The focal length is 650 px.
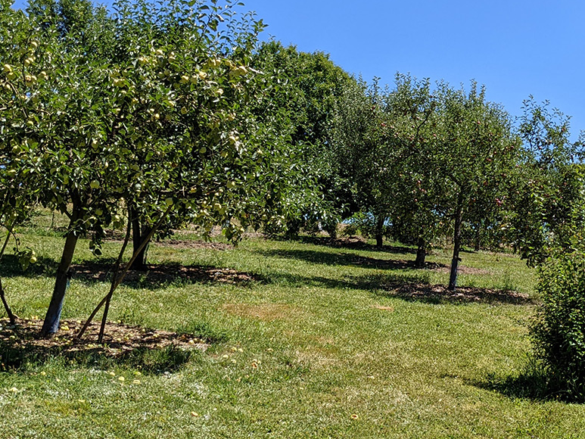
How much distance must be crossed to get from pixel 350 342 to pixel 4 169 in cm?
598

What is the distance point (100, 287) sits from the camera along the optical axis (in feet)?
42.7

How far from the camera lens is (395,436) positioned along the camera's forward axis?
6761 mm

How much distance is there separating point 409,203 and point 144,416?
13524mm

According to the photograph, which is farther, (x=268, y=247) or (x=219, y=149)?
(x=268, y=247)

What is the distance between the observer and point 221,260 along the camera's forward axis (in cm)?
1903

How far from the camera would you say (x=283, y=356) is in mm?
9389

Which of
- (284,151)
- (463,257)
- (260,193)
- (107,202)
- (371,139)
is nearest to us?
(107,202)

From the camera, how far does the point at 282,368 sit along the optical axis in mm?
8845

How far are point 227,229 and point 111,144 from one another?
1.83 metres

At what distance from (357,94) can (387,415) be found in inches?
986

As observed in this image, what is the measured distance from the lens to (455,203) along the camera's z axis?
18.5 metres

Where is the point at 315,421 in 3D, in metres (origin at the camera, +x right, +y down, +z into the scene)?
(0.25, 2.10, 6.99)

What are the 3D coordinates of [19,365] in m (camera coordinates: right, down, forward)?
(-3.15, 1.67, 7.71)

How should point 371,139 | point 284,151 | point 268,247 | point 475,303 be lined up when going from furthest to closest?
point 268,247 → point 371,139 → point 475,303 → point 284,151

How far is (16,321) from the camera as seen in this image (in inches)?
373

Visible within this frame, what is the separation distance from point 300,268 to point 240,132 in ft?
39.3

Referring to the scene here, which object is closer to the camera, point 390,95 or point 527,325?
point 527,325

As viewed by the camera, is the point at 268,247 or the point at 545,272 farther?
the point at 268,247

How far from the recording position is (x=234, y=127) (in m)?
8.44

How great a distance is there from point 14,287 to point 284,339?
5.00m

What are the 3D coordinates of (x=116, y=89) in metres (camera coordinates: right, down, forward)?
(-2.05, -1.52, 7.56)

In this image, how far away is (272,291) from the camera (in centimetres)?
1511
